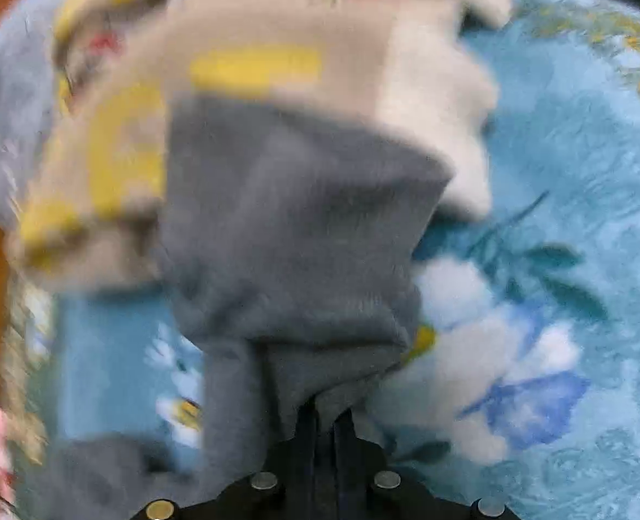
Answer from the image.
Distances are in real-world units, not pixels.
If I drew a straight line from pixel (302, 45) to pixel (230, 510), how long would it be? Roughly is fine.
Roughly 5 inches

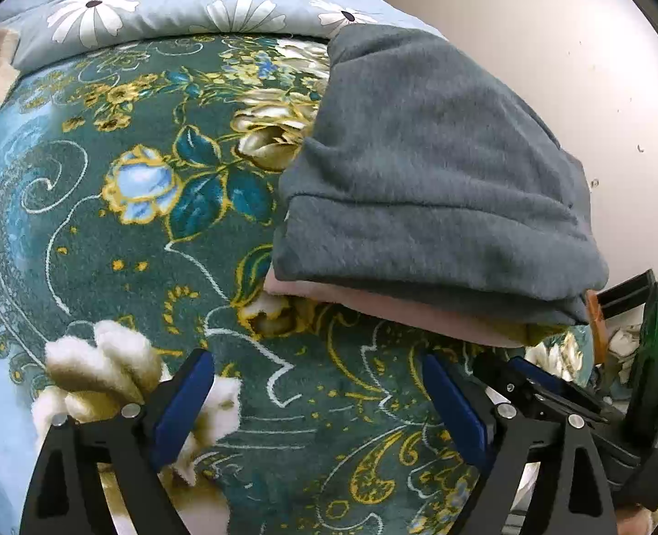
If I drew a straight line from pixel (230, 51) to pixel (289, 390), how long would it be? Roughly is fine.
Roughly 16 inches

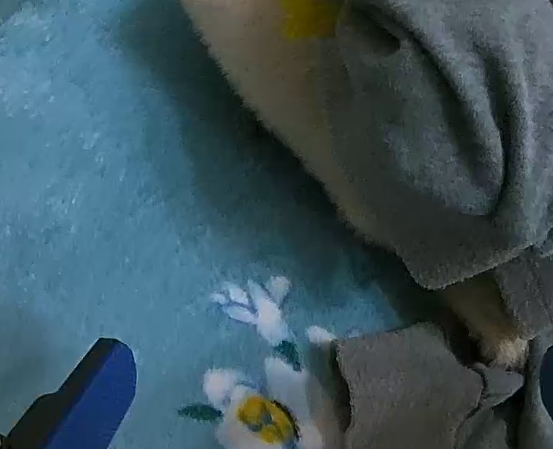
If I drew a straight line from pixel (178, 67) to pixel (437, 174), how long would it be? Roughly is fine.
Roughly 6 inches

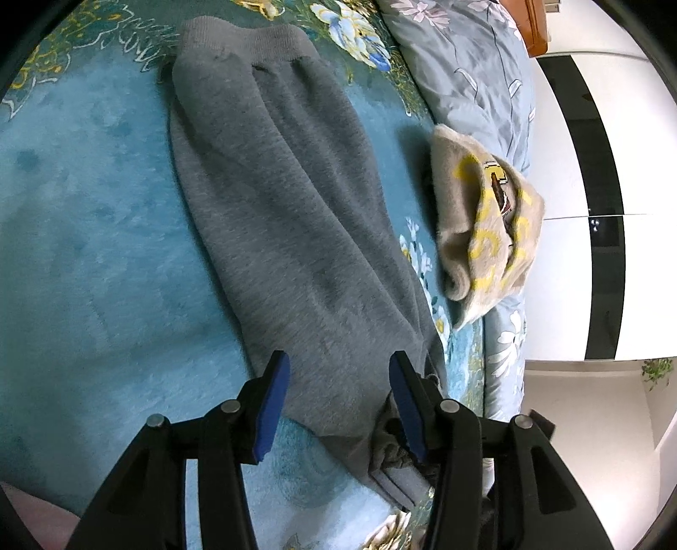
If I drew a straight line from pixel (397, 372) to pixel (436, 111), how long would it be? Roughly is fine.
Roughly 22 inches

